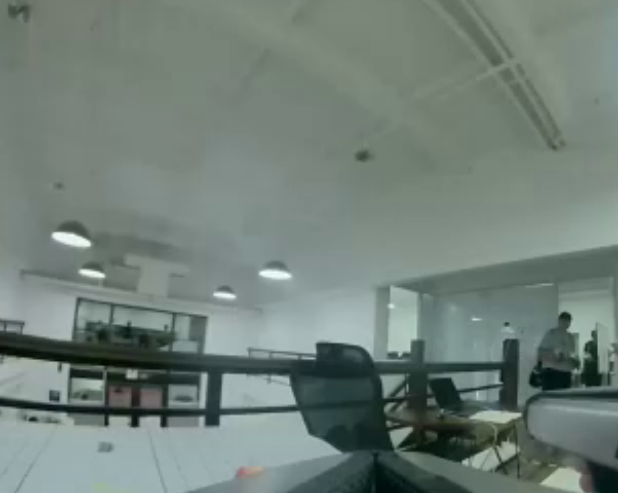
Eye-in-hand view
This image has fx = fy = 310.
In this image, which is closer: the point at (551, 409) or the point at (458, 93)?
(A) the point at (551, 409) (B) the point at (458, 93)
Answer:
A
In this image, which is closer: the point at (393, 136) or the point at (481, 329)?
(A) the point at (481, 329) (B) the point at (393, 136)
Answer:
B
In this image, which is closer: the point at (282, 165) or the point at (399, 142)?
(A) the point at (282, 165) (B) the point at (399, 142)
Answer:
B
How far away does the point at (391, 42) sit from the point where this was shot?
(A) 2.44 m (B) 4.76 m (C) 1.25 m (D) 0.64 m
Answer:
A
What distance is there between the point at (481, 329) and the point at (393, 136)?
(A) 2.36 m (B) 3.50 m
Answer:
B
